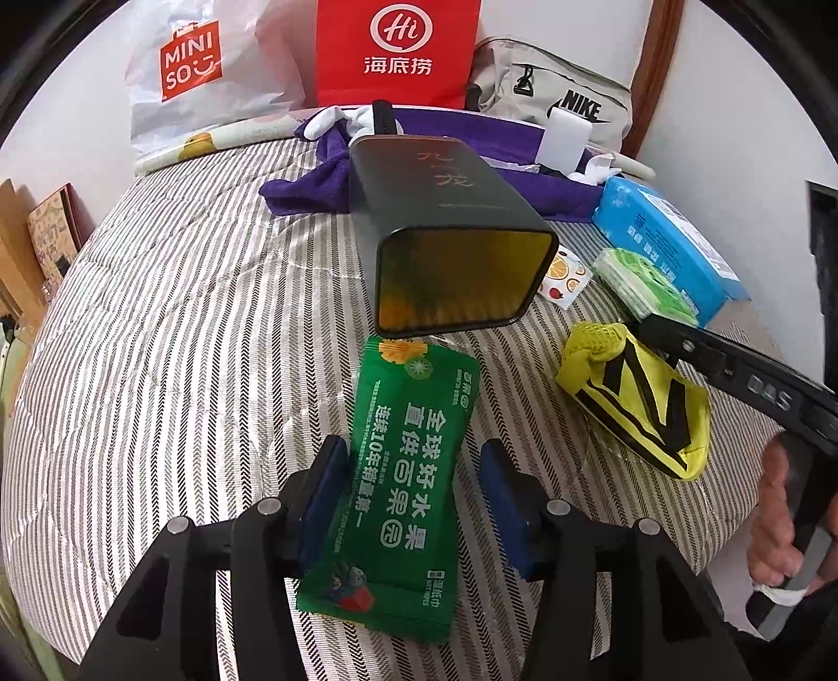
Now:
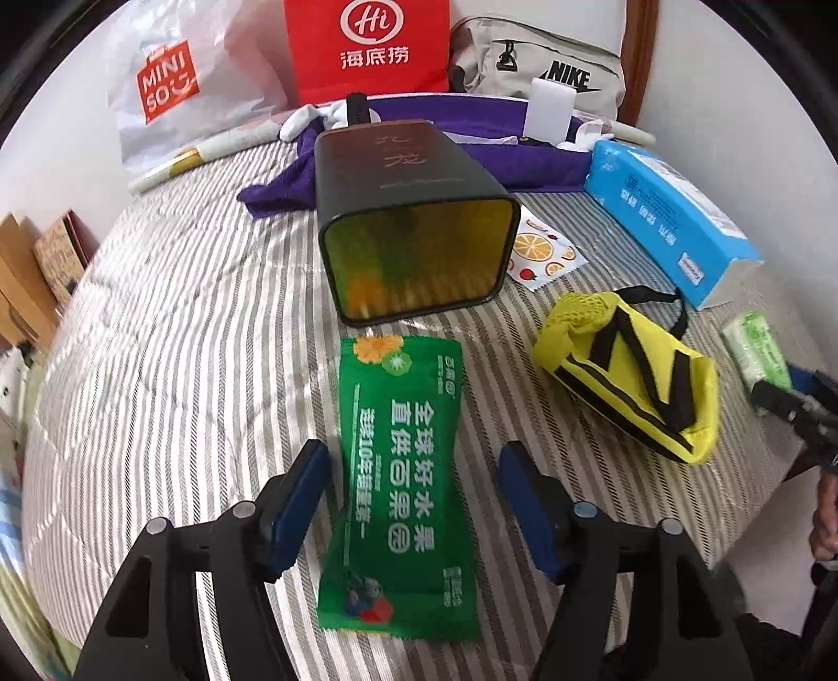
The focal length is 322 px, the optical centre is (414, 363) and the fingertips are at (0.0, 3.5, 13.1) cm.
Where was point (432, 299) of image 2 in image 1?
[461, 317]
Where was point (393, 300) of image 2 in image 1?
[425, 315]
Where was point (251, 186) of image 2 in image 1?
[272, 181]
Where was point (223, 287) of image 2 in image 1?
[241, 282]
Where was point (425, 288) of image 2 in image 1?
[456, 306]
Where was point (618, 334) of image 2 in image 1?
[625, 363]
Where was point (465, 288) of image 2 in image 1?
[491, 309]
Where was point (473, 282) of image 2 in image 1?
[500, 305]
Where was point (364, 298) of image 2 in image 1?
[398, 310]
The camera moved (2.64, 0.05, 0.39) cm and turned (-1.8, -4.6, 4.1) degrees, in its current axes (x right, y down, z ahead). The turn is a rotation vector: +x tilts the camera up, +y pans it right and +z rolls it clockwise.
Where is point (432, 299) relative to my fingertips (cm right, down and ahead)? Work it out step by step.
In image 1: (461, 317)
Lens distortion: small
Without the rotation = (461, 317) rotated by (1.8, 4.6, -4.1) degrees = (484, 302)
Parallax in x = 484 - 432 = 52 px
Pixels from centre = 484 - 414 = 70 px
Depth = (focal length * move right - pixels from centre * move ahead) / parallax = (322 * 2.64 - 70 * 0.39) / 52 = (850.08 - 27.3) / 52 = 822.78 / 52 = 15.8 cm
Right of the camera = (x - centre x) * depth / focal length = (432 - 414) * 15.8 / 322 = 0.9 cm
Down from the camera = (y - centre y) * depth / focal length = (299 - 363) * 15.8 / 322 = -3.1 cm
Offset = (right, down, depth) - fingertips = (0.9, -3.1, 15.8) - (0.0, 3.5, 13.1) = (0.9, -6.6, 2.7) cm
Is that point where the fingertips would close? no
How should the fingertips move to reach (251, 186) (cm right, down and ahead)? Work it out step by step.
In image 1: (272, 181)
Lens distortion: too large to triangulate
Estimated depth ≈ 18.7 cm
Right of the camera ≈ -11.9 cm
Down from the camera ≈ -12.9 cm
Offset = (right, down, depth) - fingertips = (-11.9, -12.9, 18.7) - (0.0, 3.5, 13.1) = (-11.9, -16.4, 5.6) cm
Is that point where the fingertips would close? no
